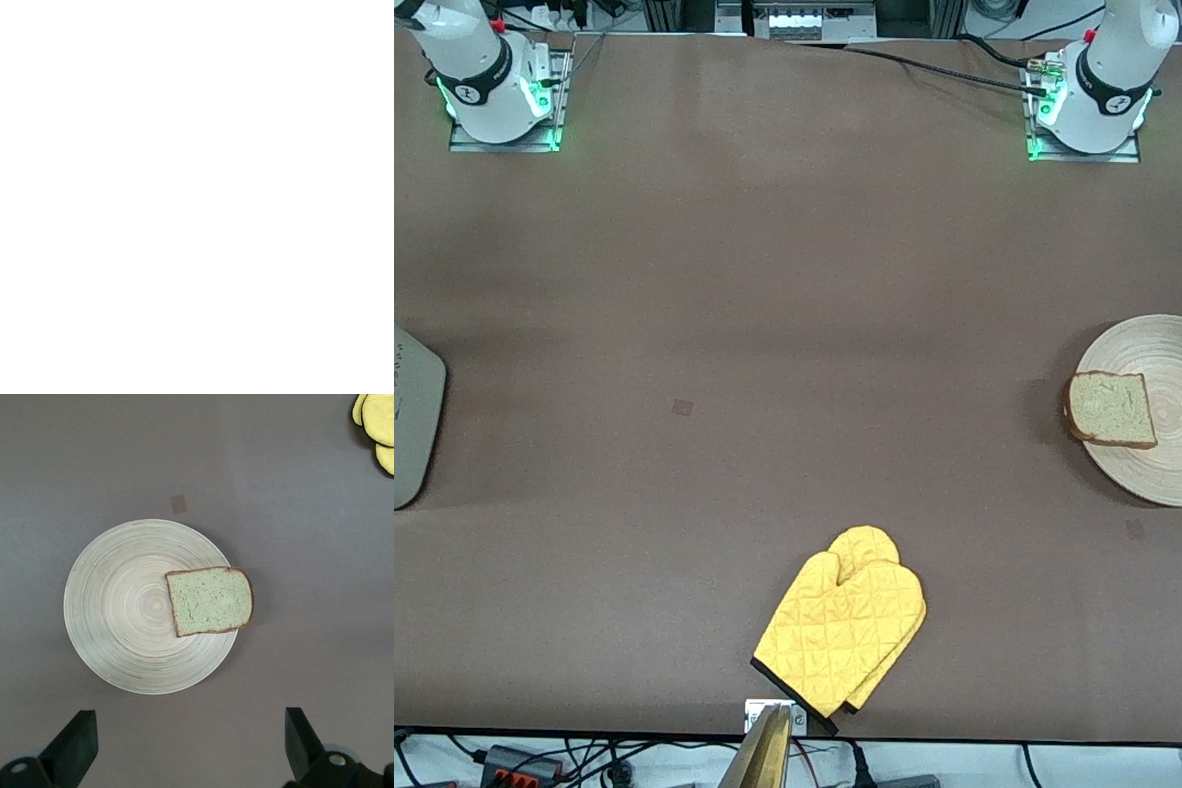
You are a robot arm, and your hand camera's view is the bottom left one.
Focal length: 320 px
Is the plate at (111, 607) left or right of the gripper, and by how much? left 17.1 centimetres
